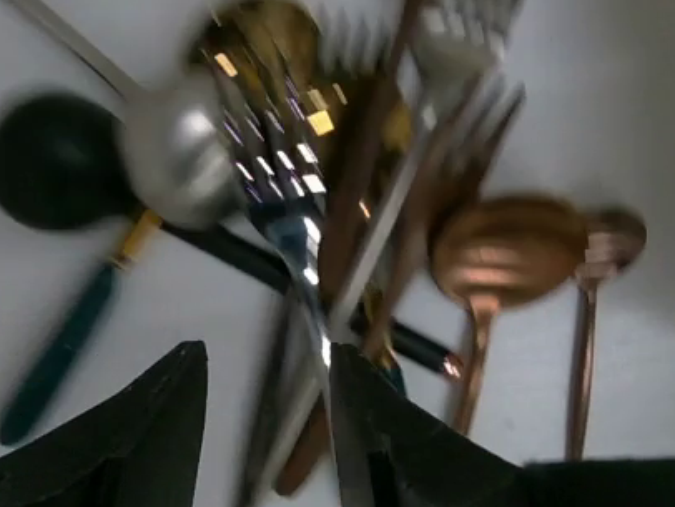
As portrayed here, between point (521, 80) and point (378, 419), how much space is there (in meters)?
0.15

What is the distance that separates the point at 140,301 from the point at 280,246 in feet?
0.19

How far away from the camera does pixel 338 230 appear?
0.21 m

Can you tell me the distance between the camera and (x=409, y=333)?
0.758 ft

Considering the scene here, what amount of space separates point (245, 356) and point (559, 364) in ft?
0.38

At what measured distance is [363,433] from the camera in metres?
0.09

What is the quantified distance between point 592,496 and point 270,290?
7.78 inches

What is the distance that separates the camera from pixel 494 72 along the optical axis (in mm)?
215

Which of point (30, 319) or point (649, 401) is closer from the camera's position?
point (30, 319)

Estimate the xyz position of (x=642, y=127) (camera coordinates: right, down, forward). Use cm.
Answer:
(10.0, -4.1, 22.3)

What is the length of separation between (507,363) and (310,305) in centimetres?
7.7

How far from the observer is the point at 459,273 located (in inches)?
8.49

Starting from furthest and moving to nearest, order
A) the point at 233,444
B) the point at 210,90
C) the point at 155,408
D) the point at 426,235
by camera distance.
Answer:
the point at 233,444, the point at 426,235, the point at 210,90, the point at 155,408

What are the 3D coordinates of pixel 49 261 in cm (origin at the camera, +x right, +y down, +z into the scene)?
(-10.1, 0.3, 22.0)

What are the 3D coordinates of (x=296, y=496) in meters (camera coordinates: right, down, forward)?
(-0.016, 0.094, 0.248)

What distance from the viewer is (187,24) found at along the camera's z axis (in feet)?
0.68

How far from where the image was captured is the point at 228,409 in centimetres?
23.7

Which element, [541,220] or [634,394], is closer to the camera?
[541,220]

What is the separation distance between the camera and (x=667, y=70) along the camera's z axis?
21.9 cm

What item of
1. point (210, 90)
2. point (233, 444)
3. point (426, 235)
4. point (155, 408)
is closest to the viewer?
point (155, 408)

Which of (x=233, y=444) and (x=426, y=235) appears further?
(x=233, y=444)

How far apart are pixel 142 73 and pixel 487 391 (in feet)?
0.54

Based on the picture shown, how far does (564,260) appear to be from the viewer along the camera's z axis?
0.21 m
